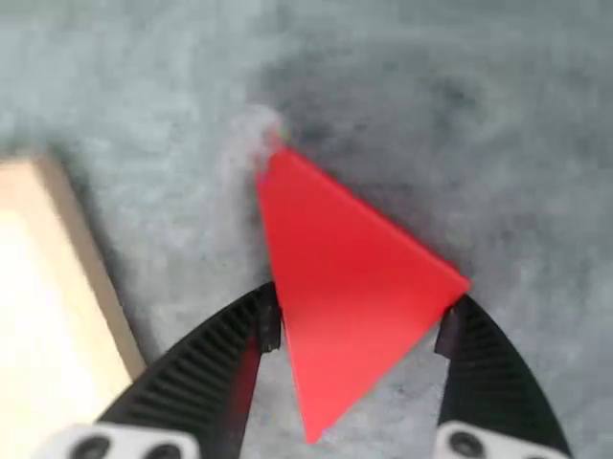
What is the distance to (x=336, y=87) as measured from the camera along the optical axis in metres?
0.101

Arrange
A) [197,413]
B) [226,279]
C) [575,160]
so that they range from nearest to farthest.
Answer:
[197,413] → [575,160] → [226,279]

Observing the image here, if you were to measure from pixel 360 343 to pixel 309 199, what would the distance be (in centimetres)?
4.4

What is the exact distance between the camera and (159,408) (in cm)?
8.2

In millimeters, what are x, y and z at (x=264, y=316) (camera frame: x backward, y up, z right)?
(-113, -24, -10)

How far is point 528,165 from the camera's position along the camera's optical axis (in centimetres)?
10.4

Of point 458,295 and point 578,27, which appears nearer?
point 578,27

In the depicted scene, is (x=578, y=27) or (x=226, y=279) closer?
(x=578, y=27)

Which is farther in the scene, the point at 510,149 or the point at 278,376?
the point at 278,376

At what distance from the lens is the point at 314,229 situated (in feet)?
0.355

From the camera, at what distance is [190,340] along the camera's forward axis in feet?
0.325

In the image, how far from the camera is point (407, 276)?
111mm

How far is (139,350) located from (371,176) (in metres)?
0.089

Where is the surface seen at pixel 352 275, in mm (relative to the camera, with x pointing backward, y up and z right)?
(-112, -13, 13)

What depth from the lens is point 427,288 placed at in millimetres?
111

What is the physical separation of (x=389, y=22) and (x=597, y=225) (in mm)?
71

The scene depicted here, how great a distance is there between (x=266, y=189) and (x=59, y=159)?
56 millimetres

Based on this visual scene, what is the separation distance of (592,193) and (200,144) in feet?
0.317

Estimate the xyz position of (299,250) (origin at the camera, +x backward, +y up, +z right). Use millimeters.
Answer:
(-111, -6, -1)

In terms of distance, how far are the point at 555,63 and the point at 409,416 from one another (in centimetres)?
10.9

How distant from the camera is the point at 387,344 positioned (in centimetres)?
11.8

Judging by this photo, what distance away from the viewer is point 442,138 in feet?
0.340

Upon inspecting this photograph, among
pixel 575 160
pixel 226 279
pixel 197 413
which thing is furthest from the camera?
pixel 226 279
